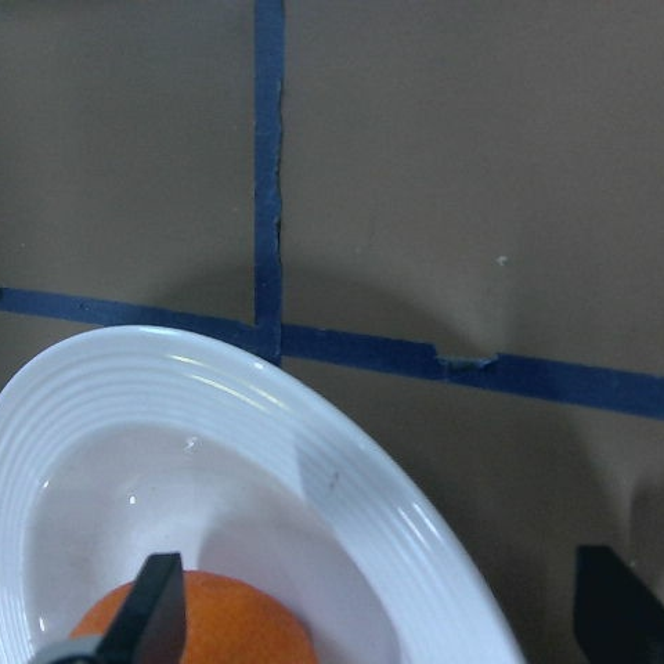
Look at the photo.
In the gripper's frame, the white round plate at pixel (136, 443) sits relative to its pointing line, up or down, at 20 mm up.
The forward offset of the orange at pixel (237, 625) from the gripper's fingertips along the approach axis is 16 mm.
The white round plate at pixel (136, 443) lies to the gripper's left.
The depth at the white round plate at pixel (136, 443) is 201 mm.
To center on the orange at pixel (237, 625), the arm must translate left.
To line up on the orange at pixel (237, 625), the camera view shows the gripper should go down.
